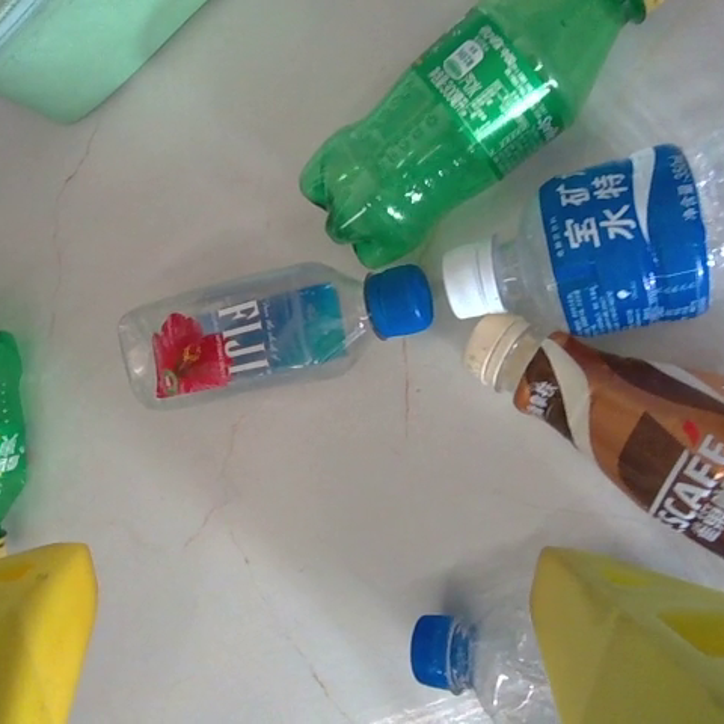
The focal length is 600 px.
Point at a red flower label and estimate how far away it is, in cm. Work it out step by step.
Pixel: (189, 359)
Edges: (187, 317), (194, 393)
Size in pixels = √((194 - 187)² + (393 - 317)²) = 76 px
Actual size ≈ 3.7 cm
Depth = focal length · actual size / size in pixels = 600 · 3.7 / 76 = 29.2 cm
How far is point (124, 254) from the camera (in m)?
0.379
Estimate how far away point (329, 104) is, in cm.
31.1
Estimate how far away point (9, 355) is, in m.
0.397
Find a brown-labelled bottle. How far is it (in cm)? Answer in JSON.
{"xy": [671, 469], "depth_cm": 19.7}
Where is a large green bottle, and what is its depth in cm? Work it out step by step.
Pixel: (475, 113)
Edges: (426, 51), (523, 159)
Size in pixels = √((523 - 426)² + (159 - 51)²) = 145 px
Actual size ≈ 5.7 cm
Depth = focal length · actual size / size in pixels = 600 · 5.7 / 145 = 23.6 cm
